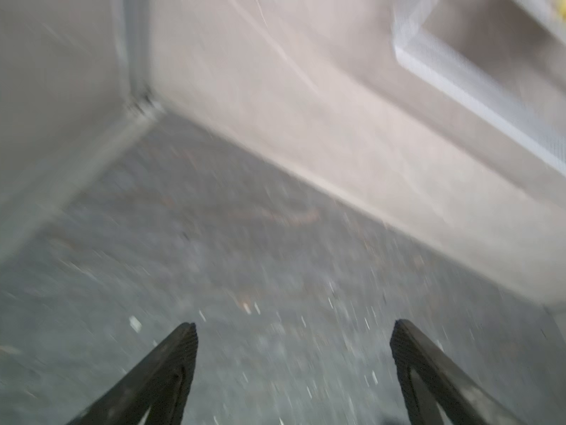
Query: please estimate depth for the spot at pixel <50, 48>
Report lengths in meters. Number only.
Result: 0.292
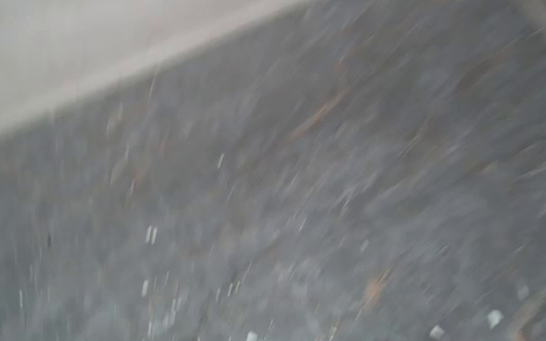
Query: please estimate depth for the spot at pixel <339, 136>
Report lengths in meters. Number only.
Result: 0.350
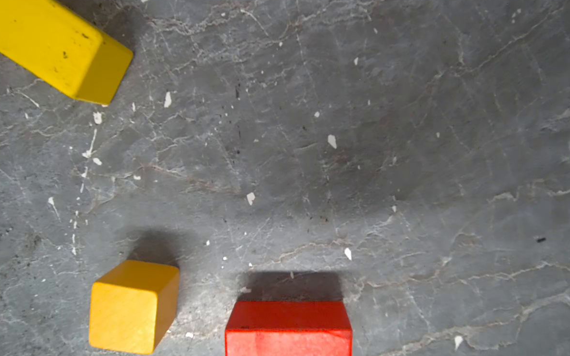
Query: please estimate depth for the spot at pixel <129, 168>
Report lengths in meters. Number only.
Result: 0.173
